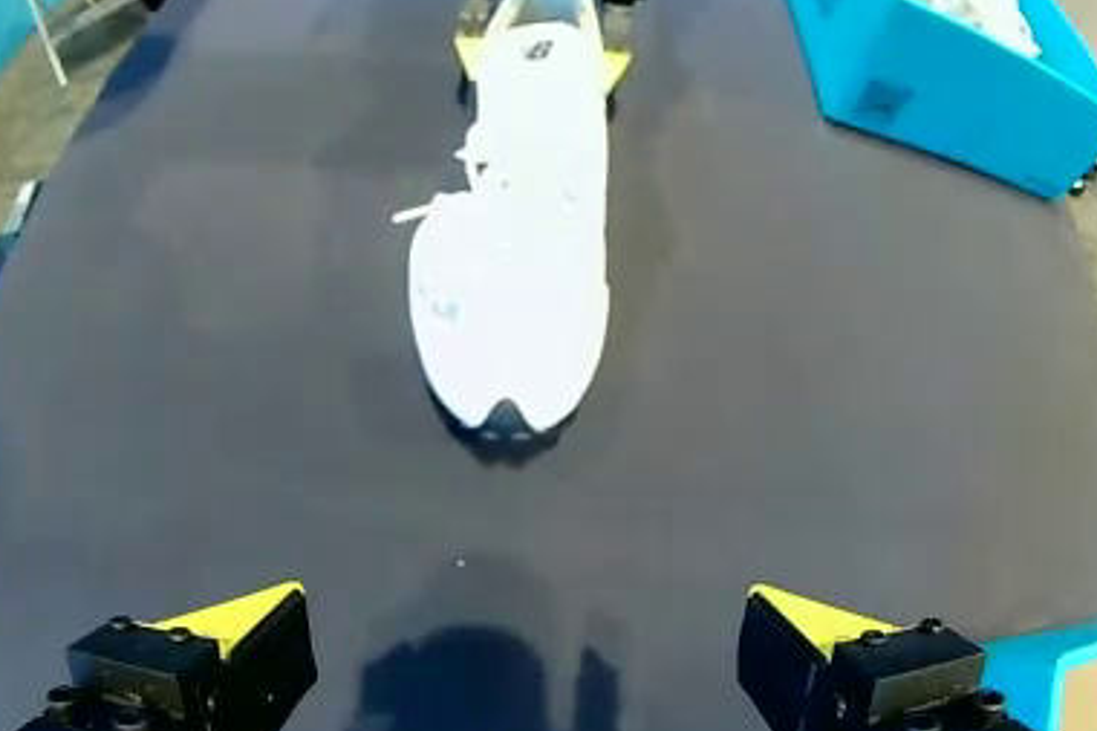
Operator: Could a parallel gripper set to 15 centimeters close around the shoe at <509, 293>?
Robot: yes
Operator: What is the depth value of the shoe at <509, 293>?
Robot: about 26.8 centimeters
